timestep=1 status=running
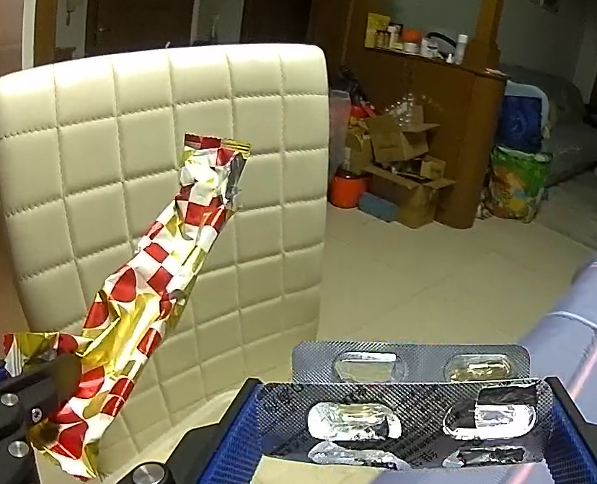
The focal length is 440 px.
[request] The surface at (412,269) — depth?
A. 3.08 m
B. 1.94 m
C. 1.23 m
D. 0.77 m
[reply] B
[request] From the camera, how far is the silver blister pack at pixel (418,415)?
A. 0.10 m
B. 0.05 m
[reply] A
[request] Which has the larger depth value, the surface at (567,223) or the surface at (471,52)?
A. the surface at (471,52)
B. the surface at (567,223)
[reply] B
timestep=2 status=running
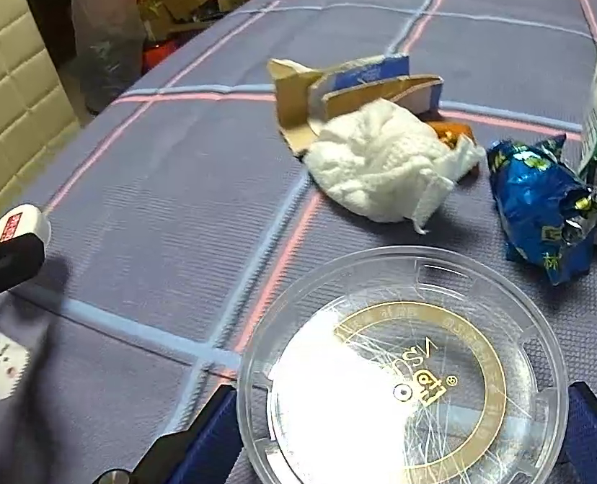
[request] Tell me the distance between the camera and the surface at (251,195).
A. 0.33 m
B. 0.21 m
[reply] B
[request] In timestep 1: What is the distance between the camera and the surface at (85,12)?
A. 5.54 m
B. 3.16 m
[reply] B
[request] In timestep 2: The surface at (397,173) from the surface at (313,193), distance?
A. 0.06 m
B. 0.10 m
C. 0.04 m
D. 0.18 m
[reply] A
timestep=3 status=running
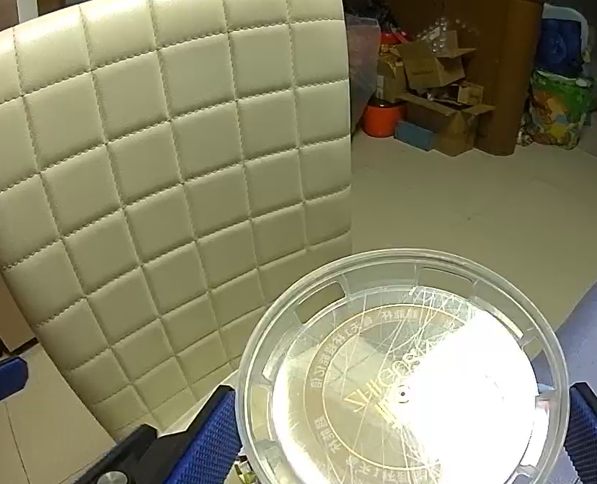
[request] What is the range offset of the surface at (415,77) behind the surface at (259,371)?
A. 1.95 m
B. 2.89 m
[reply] A
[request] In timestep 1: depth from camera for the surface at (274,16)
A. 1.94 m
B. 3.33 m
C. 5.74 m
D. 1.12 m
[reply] B
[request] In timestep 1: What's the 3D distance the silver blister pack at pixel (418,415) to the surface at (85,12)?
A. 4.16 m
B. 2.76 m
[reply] A
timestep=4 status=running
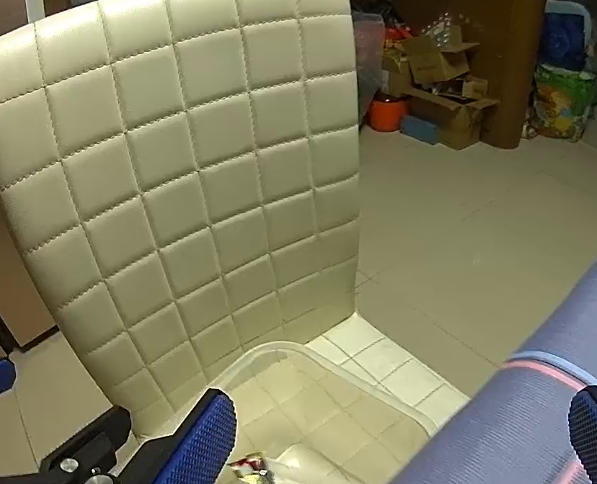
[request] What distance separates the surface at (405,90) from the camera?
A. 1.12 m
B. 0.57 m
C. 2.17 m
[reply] C
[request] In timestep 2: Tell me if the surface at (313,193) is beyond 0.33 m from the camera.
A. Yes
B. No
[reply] B
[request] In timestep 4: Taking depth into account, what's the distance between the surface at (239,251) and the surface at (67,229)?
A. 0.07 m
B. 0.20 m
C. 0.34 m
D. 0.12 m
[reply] B
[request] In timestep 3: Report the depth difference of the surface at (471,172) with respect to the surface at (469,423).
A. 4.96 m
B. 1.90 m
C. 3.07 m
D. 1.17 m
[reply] B
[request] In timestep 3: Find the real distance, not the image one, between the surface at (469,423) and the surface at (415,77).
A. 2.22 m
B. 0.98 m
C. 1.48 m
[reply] A
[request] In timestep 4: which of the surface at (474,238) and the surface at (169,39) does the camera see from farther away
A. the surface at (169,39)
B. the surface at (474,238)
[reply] B
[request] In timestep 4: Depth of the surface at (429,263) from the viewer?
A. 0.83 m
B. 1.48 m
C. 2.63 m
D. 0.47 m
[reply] B
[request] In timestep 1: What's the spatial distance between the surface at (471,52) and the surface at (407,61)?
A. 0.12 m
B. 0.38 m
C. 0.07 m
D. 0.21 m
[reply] B
